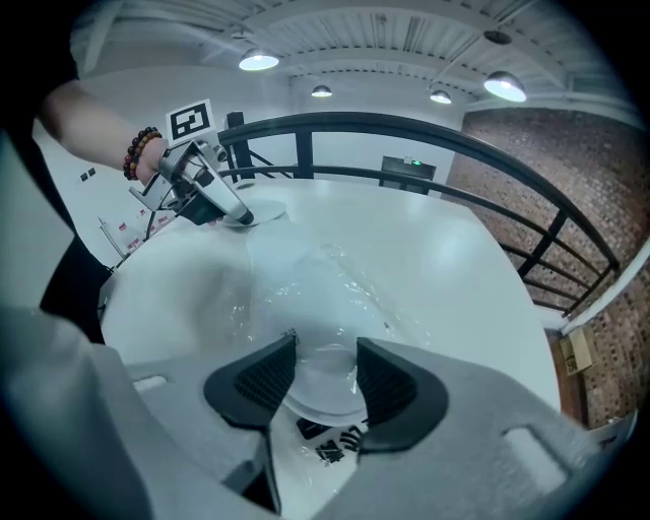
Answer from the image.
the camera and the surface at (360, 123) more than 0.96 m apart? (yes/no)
No.
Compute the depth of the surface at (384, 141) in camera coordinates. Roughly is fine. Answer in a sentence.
The range from the camera to the surface at (384, 141) is 4.49 m.
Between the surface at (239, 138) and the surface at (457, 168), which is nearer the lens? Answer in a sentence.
Comparing the surface at (457, 168) and the surface at (239, 138), the smaller distance from the camera belongs to the surface at (239, 138).
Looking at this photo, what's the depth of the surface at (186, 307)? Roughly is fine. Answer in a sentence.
Along the camera's viewing axis, the surface at (186, 307) is 0.15 m out.
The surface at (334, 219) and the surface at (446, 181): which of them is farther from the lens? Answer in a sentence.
Of the surface at (334, 219) and the surface at (446, 181), the more distant from the viewpoint is the surface at (446, 181).
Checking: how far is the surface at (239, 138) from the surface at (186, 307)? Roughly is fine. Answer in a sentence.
A straight line from the surface at (239, 138) to the surface at (186, 307) would be 0.80 m long.
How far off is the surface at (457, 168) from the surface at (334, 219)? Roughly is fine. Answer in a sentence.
Going straight from the surface at (334, 219) to the surface at (457, 168) covers 6.72 m.
